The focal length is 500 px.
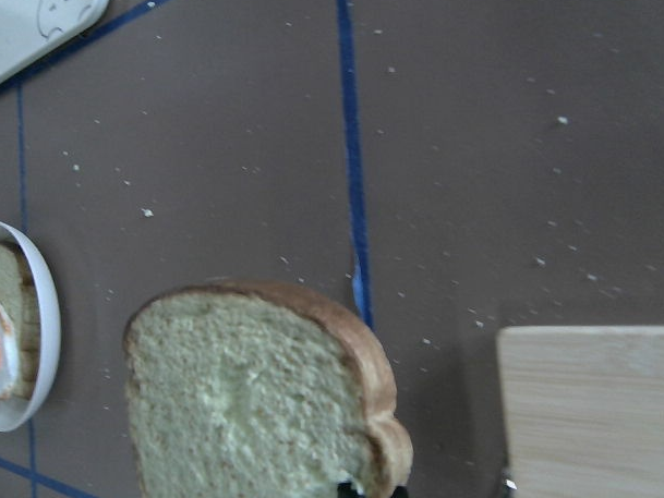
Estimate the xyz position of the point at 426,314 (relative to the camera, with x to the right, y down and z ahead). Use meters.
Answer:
(0.049, 0.034, 0.260)

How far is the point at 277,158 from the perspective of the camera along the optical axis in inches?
12.48

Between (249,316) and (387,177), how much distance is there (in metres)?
0.15

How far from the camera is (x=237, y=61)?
0.34 meters

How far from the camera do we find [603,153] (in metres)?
0.21

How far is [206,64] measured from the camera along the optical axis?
353 millimetres

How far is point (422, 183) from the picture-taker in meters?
0.26

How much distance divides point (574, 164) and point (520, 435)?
119mm

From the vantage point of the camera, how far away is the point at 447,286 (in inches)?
9.99

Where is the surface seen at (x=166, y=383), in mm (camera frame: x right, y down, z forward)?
(-54, 44, 164)

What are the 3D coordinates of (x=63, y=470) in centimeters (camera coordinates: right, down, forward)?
(-25.1, 20.7, 47.0)

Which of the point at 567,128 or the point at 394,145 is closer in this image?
the point at 567,128

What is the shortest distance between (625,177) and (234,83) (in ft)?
0.79

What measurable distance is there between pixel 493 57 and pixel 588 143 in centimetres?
6.1

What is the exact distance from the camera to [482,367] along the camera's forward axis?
243 millimetres

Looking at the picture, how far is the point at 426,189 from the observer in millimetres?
260

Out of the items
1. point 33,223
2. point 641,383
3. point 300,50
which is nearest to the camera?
point 641,383

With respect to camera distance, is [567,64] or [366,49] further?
[366,49]

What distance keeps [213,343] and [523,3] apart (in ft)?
0.67

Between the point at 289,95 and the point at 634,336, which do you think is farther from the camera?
the point at 289,95

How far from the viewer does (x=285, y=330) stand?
0.481 feet

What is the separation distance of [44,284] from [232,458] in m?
0.38

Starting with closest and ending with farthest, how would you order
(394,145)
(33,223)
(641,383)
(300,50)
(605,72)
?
1. (641,383)
2. (605,72)
3. (394,145)
4. (300,50)
5. (33,223)
